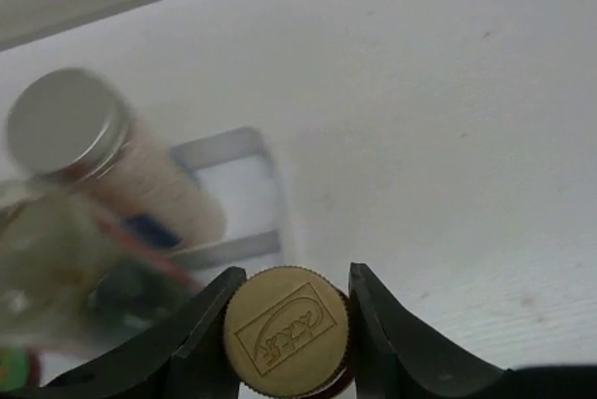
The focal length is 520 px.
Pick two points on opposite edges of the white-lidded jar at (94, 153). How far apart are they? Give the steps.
Physical size: about 13.3 cm
Endpoints: (28, 87), (187, 246)
Size in pixels = sqrt((187 - 28)^2 + (246 - 87)^2) = 225 px
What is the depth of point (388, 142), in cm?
37.5
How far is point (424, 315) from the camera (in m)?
0.324
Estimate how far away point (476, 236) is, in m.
0.336
